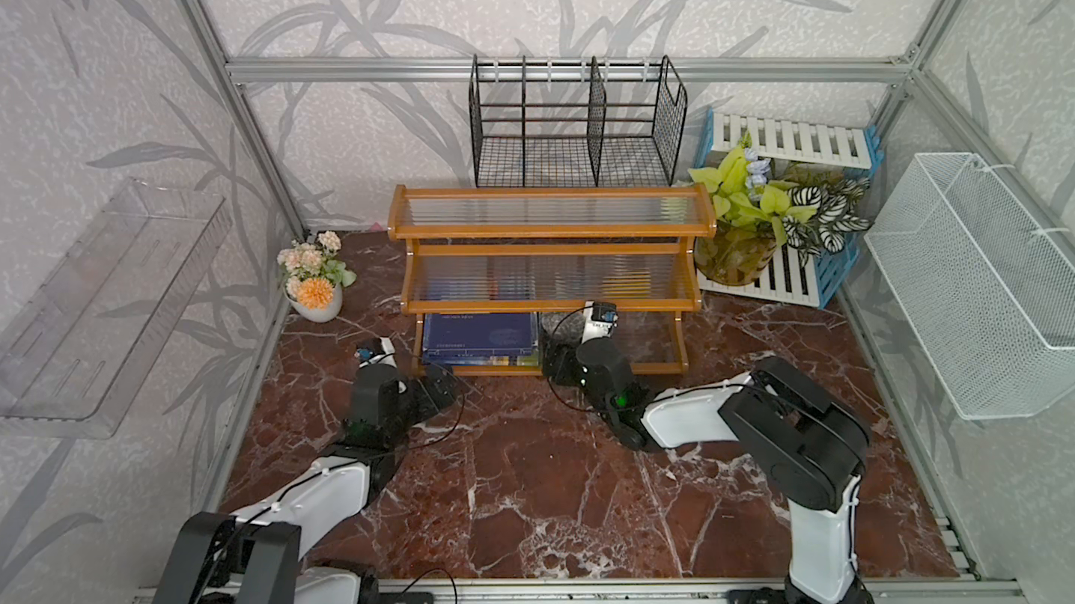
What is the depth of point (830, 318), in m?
1.082
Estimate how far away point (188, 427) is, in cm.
89.6
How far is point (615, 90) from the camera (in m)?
1.020
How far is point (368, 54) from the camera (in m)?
0.959
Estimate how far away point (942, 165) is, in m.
0.824
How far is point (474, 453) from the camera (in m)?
0.907
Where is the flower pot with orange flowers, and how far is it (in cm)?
(314, 281), 99.7 cm
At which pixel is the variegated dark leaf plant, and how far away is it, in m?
(833, 196), 0.913 m
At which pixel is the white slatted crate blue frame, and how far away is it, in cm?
(790, 148), 98.7 cm
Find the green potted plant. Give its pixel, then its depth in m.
(741, 244), 1.073 m
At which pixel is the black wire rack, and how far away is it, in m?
(536, 121), 1.071 m
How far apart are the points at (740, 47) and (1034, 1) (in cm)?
38.8
